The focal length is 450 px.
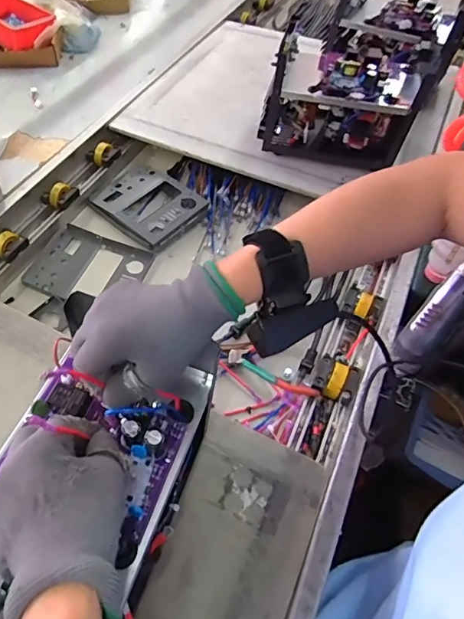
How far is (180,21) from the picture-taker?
57.33 inches

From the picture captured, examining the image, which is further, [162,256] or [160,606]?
[162,256]

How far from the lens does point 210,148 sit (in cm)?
89.1

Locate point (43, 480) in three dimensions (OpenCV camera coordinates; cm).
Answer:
(-11.5, 10.3, 26.1)

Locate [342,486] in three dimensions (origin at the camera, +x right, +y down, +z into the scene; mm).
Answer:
(112, 187, 515)

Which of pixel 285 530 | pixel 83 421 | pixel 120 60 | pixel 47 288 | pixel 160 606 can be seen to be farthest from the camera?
pixel 120 60

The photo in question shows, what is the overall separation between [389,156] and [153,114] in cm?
46.6

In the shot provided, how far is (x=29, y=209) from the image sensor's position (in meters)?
0.775

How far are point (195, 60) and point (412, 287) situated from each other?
0.788 metres

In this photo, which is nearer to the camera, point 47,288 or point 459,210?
point 459,210

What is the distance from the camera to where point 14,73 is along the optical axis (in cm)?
97.4

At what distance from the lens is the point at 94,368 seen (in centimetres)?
33.4

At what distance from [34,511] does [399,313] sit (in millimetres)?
554

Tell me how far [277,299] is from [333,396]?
1.007 feet

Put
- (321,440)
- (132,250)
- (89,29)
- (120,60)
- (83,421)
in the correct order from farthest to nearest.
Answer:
(120,60), (89,29), (132,250), (321,440), (83,421)

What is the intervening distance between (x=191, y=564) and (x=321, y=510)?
5.74 inches

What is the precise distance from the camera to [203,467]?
51.9cm

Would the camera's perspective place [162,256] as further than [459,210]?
Yes

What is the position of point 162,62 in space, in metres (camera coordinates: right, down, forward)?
(-0.209, -0.732, 1.298)

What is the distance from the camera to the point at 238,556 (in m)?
0.476

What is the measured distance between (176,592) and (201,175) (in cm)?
72.0

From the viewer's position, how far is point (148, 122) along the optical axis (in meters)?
0.910

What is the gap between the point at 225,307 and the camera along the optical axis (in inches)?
13.25
